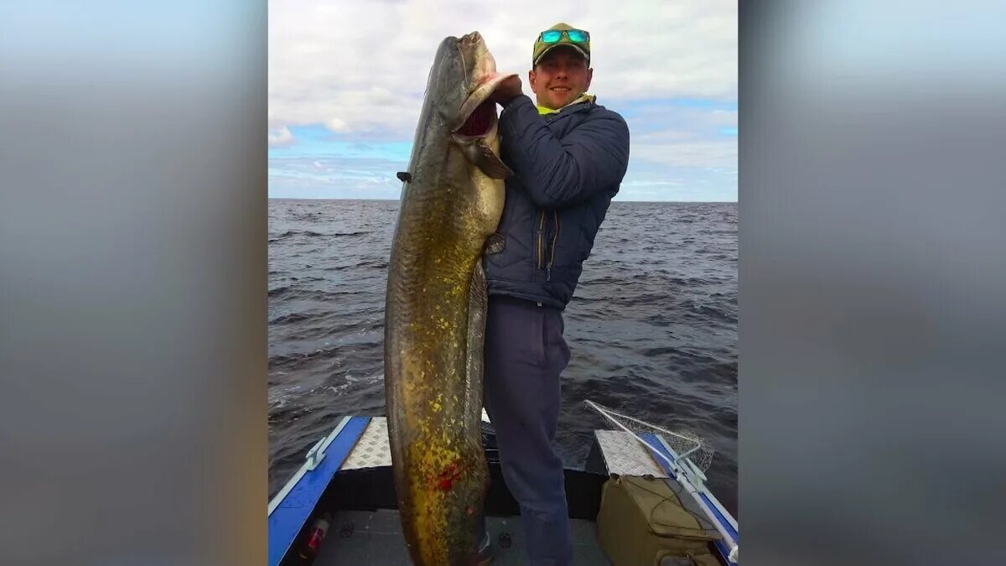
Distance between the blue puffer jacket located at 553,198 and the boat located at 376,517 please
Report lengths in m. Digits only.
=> 1.70
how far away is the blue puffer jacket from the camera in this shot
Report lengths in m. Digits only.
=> 1.71
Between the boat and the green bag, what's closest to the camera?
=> green bag
